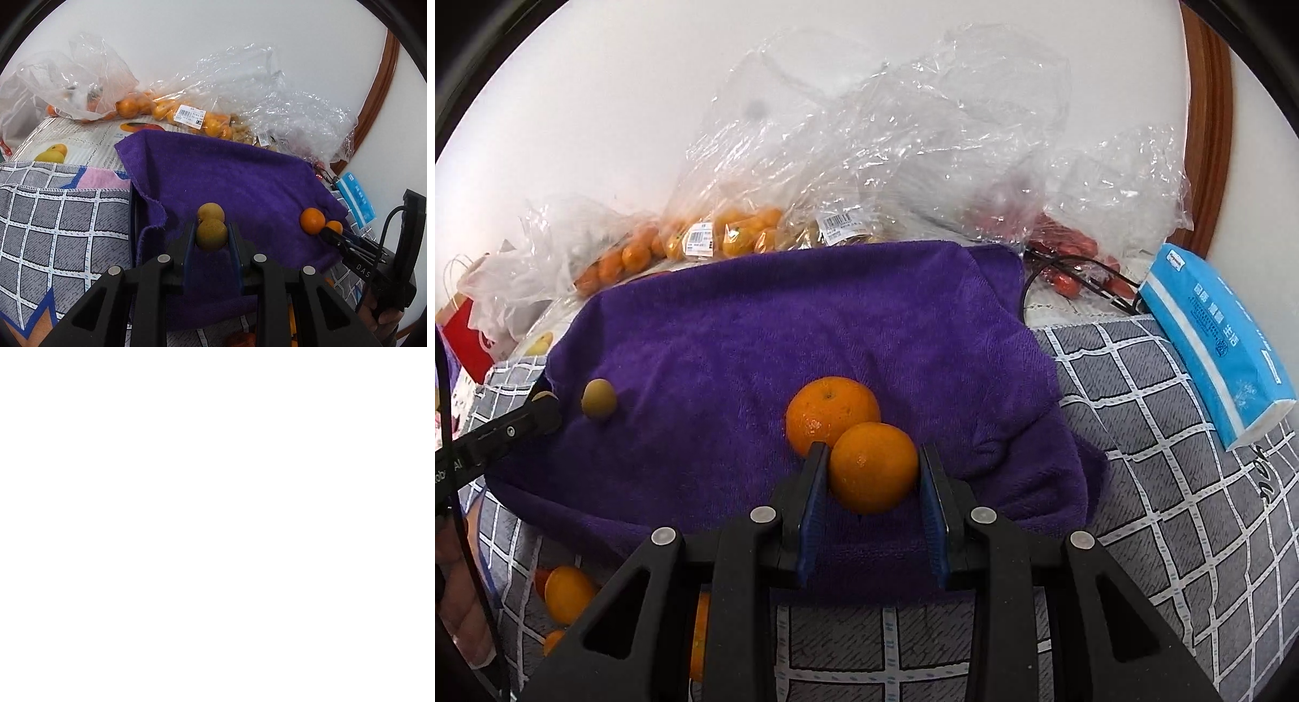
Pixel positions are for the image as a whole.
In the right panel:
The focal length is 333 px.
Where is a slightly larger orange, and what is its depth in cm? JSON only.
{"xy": [832, 413], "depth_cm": 13.2}
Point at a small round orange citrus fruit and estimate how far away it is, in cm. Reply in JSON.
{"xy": [874, 467], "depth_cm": 10.0}
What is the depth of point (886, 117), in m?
0.214
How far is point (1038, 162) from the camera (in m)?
0.186
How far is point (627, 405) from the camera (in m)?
0.175
